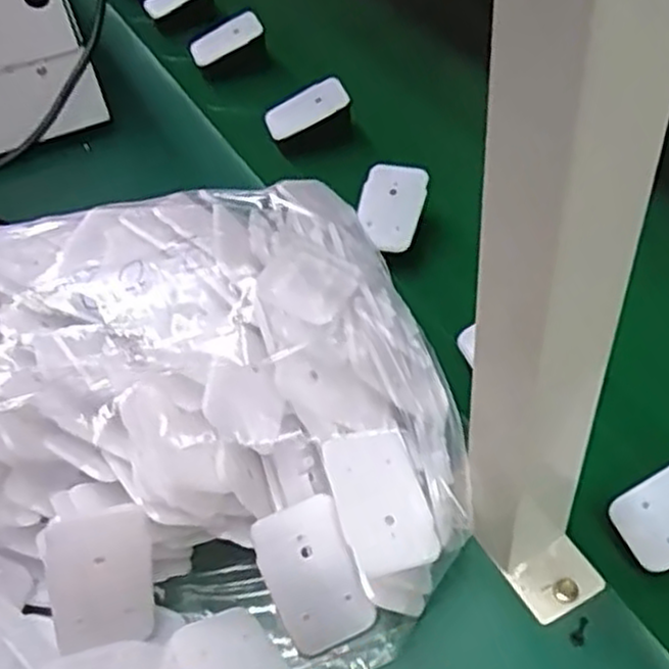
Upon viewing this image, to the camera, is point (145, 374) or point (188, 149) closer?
point (145, 374)

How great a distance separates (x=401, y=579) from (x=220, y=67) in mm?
552

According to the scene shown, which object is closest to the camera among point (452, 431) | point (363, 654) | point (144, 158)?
point (363, 654)

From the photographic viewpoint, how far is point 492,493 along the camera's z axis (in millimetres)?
357

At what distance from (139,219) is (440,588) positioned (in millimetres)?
254

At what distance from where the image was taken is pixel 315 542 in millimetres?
369

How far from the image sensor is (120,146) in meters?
0.684

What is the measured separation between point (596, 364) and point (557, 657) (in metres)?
0.150

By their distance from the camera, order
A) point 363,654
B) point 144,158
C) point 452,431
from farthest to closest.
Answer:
point 144,158, point 452,431, point 363,654

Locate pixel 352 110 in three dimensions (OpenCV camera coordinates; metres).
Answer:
(0.016, -0.177, 0.631)

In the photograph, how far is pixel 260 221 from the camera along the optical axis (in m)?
0.450

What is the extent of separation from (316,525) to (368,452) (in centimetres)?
4.2

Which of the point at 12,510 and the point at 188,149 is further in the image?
the point at 188,149

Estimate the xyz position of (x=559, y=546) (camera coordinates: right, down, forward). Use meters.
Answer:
(0.112, 0.106, 0.383)

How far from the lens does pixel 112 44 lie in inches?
24.90

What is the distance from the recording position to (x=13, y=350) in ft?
1.274

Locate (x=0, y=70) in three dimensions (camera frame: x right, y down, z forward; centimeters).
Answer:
(-25.7, -20.3, 63.4)

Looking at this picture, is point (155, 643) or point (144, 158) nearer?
point (155, 643)

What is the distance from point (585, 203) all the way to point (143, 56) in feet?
1.687

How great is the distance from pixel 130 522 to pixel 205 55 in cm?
51.1

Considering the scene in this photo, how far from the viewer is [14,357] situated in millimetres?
387

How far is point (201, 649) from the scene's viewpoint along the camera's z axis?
0.357 m

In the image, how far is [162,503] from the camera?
359mm
